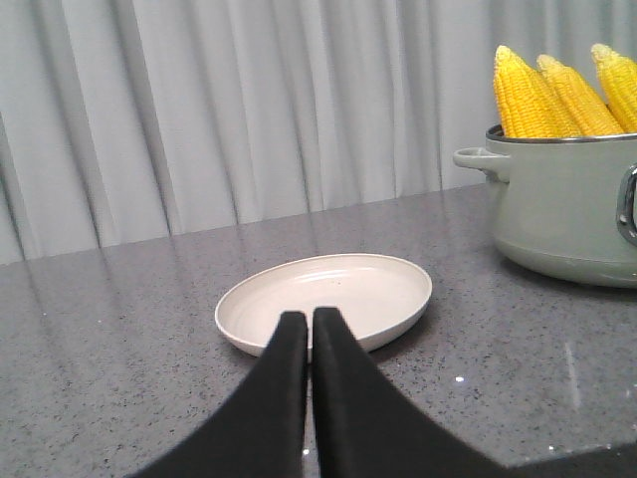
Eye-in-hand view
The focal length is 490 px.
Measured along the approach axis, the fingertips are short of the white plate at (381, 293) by 31.4 cm.
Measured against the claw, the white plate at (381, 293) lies right.
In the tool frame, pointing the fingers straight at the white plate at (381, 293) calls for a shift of 7.7 cm to the right and 17.0 cm down.
